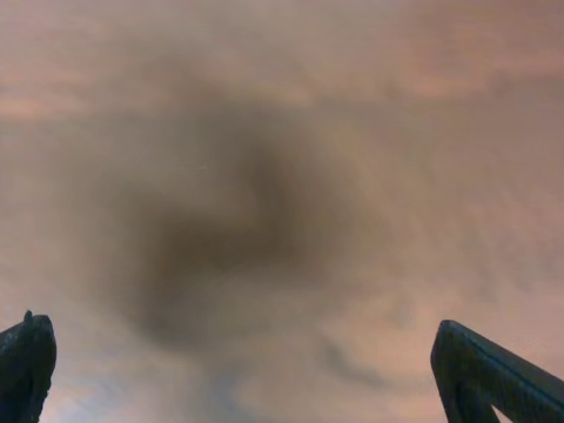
<question>Measure the straight-line distance from the spot at (170,402) to the spot at (76,199). Answer in millimetres.</question>
<answer>About 135 millimetres.</answer>
<question>Is the spot at (2,134) located more distant from the camera compared to the spot at (498,370)? Yes or no?</question>
<answer>Yes.</answer>
<question>170 millimetres — is the spot at (490,68) closer than that to the camera? Yes or no?</question>
<answer>No.</answer>
